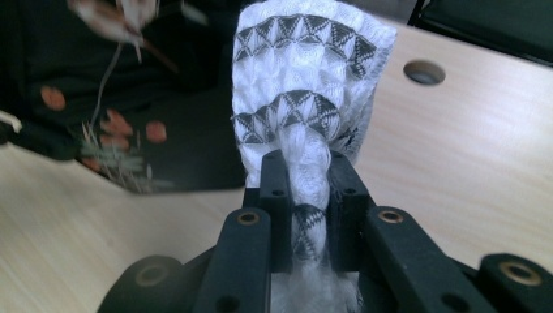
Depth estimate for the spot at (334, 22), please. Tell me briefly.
Estimated at 3.8 inches.
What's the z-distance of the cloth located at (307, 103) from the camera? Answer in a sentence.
I'd estimate 3.8 inches.
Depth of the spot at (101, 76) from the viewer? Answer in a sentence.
The camera is 7.2 inches from the spot at (101, 76).
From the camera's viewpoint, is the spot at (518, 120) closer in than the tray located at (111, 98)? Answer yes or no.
no
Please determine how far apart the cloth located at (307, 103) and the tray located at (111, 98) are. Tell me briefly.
Roughly 6.3 inches in a straight line.
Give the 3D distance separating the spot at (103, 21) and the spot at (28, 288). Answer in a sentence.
I'd say 9.0 inches.
